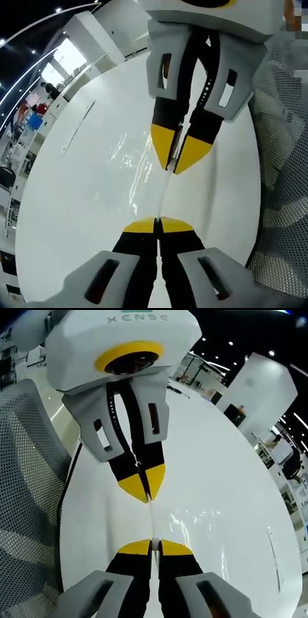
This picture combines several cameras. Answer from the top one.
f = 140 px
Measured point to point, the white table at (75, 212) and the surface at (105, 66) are 152.6 inches apart.
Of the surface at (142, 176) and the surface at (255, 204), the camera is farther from the surface at (142, 176).
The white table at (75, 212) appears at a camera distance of 10.6 inches.
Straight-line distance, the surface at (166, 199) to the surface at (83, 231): 7.9 inches.
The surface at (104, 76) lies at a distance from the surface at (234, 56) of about 38.6 inches.
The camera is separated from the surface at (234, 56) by 2.3 inches.
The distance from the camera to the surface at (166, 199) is 7.7 inches.
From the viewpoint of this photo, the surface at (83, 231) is 9.1 inches away.
